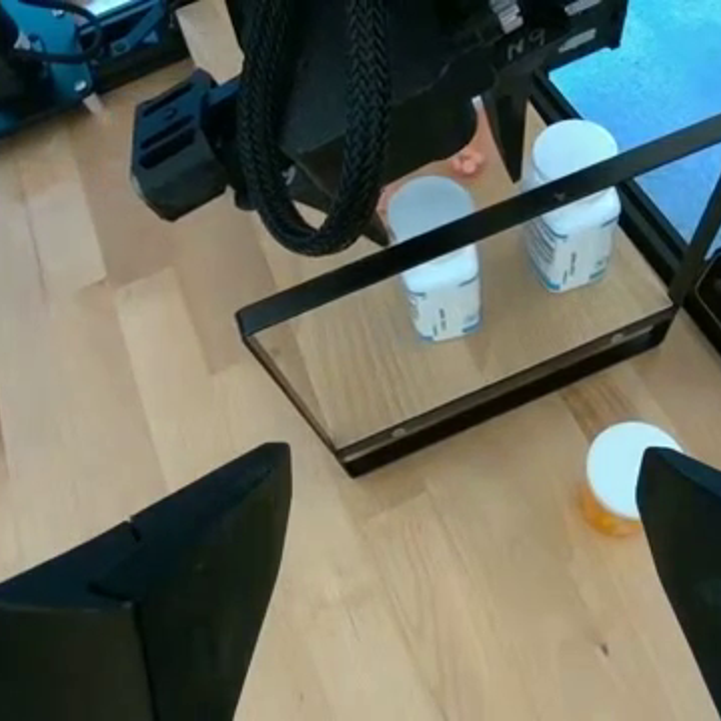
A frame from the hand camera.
Is the arm lined up on the white cap near (613, 461), give or take 49 millimetres? (Y/N) Answer: N
